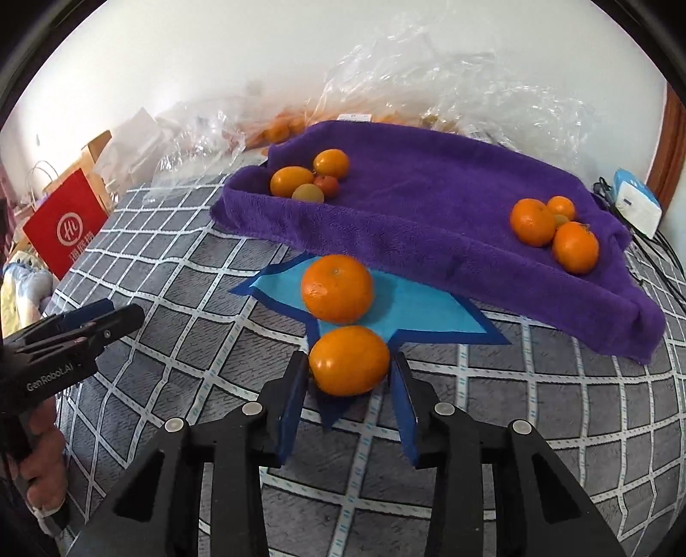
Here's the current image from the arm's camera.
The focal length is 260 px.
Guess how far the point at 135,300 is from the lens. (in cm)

16.5cm

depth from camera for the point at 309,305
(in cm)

13.6cm

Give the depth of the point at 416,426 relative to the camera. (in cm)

7.1cm

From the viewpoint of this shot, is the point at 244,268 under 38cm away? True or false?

true

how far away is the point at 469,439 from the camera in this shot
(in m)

0.061m

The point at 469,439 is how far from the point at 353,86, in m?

0.435m

